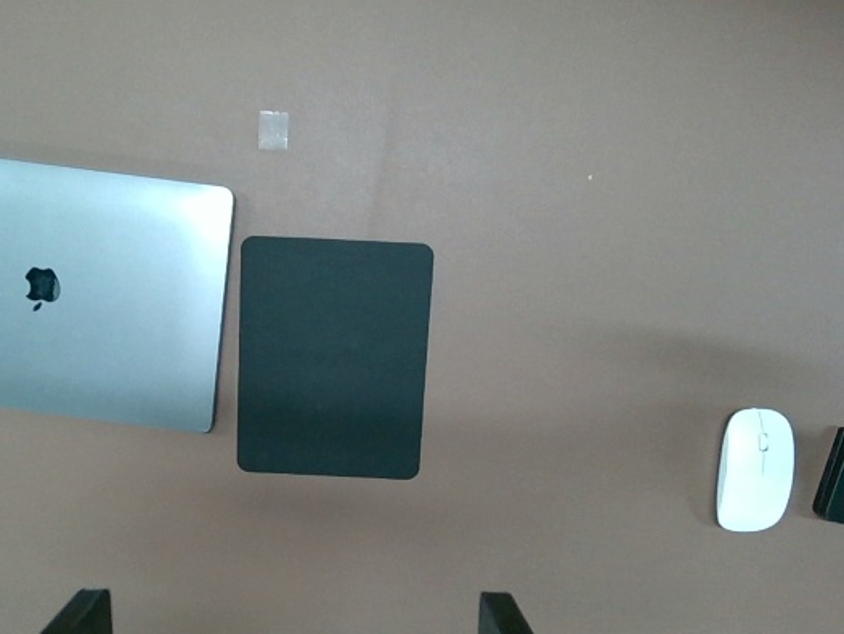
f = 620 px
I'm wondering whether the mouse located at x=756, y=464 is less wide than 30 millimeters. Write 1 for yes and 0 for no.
0
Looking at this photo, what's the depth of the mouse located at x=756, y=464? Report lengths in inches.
20.9 inches
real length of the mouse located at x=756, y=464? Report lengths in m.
0.110 meters
